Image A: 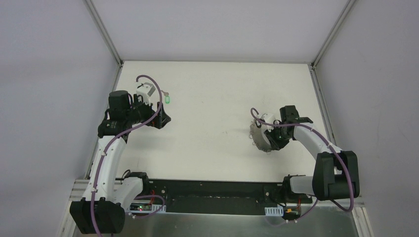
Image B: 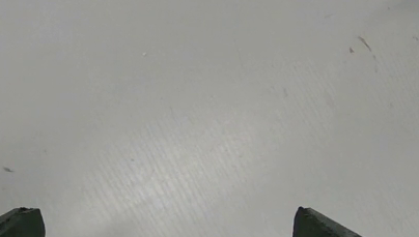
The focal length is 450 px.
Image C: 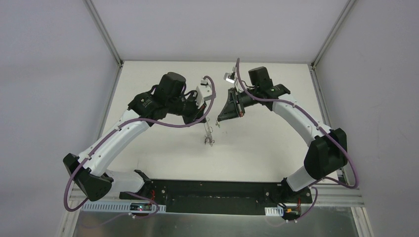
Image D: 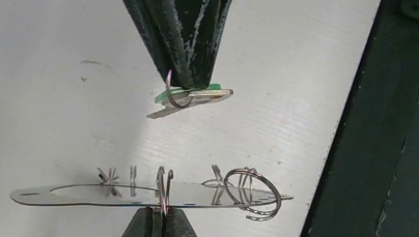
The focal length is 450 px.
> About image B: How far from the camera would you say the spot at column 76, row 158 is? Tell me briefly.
Around 12.6 in.
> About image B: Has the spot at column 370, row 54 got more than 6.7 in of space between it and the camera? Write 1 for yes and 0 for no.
1
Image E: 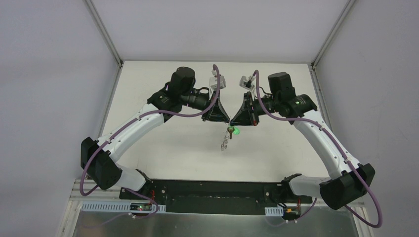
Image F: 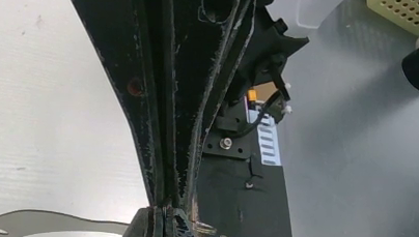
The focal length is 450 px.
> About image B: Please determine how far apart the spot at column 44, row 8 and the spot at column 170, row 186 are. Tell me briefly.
Close to 6.4 in.
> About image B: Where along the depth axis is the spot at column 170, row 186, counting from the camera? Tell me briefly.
The depth is 13.3 in.
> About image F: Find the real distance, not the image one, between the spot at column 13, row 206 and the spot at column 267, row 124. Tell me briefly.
Estimated: 12.8 in.
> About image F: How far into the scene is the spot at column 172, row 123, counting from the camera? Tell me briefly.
The camera is 5.1 in from the spot at column 172, row 123.
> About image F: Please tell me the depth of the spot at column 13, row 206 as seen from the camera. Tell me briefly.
That's 15.4 in.
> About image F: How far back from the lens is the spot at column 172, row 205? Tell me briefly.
Approximately 5.5 in.
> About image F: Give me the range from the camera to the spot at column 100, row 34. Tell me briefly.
Approximately 4.7 in.
